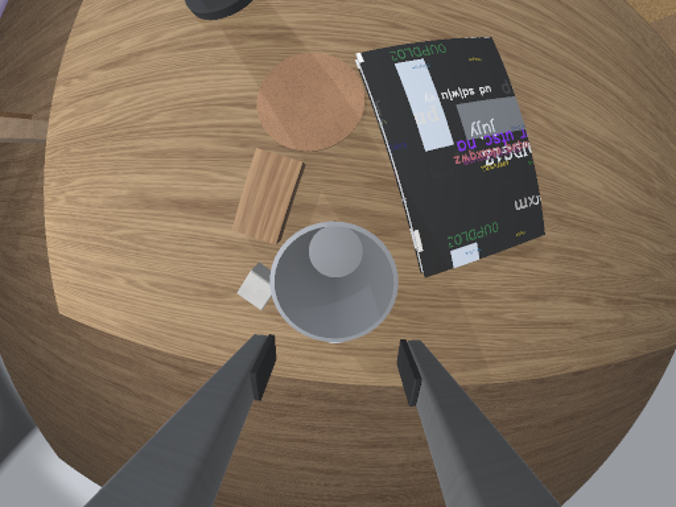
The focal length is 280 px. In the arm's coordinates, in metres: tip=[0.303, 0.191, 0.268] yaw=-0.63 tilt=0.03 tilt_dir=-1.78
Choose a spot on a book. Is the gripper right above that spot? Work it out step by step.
Book: pixel (454, 148)
Going straight down, the gripper lands at: (338, 248)
Offset right in the image ~ 0.105 m
Offset up in the image ~ 0.104 m
Image right, in the arm's axes = (cos(yaw), sin(yaw)) = (cos(-0.63), sin(-0.63)) = (0.808, -0.589)
Image up, in the arm's axes = (-sin(yaw), cos(yaw)) = (0.589, 0.808)
Move = offset right * image right + offset up * image up = 0.105 * (0.808, -0.589) + 0.104 * (0.589, 0.808) = (0.146, 0.022) m
Goal = tip + move = (0.303, 0.191) + (0.146, 0.022) = (0.449, 0.213) m
Distance to move = sqrt(0.146**2 + 0.022**2) = 0.148 m
Lined up (within 0.02 m)? 0.148 >= 0.02, so no
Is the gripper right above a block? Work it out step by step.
Block: pixel (268, 196)
Going straight down, the gripper lands at: (338, 248)
Offset right in the image ~ -0.064 m
Offset up in the image ~ 0.050 m
Image right, in the arm's axes = (cos(yaw), sin(yaw)) = (cos(-0.63), sin(-0.63)) = (0.808, -0.589)
Image up, in the arm's axes = (-sin(yaw), cos(yaw)) = (0.589, 0.808)
Move = offset right * image right + offset up * image up = -0.064 * (0.808, -0.589) + 0.050 * (0.589, 0.808) = (-0.022, 0.078) m
Goal = tip + move = (0.303, 0.191) + (-0.022, 0.078) = (0.281, 0.269) m
Distance to move = sqrt((-0.022)**2 + 0.078**2) = 0.081 m
Lined up (within 0.02 m)? 0.081 >= 0.02, so no
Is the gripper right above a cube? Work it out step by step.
Cube: pixel (256, 287)
Going straight down, the gripper lands at: (338, 248)
Offset right in the image ~ -0.075 m
Offset up in the image ~ -0.034 m
Image right, in the arm's axes = (cos(yaw), sin(yaw)) = (cos(-0.63), sin(-0.63)) = (0.808, -0.589)
Image up, in the arm's axes = (-sin(yaw), cos(yaw)) = (0.589, 0.808)
Move = offset right * image right + offset up * image up = -0.075 * (0.808, -0.589) + (-0.034) * (0.589, 0.808) = (-0.081, 0.017) m
Goal = tip + move = (0.303, 0.191) + (-0.081, 0.017) = (0.222, 0.208) m
Distance to move = sqrt((-0.081)**2 + 0.017**2) = 0.083 m
Lined up (within 0.02 m)? 0.083 >= 0.02, so no
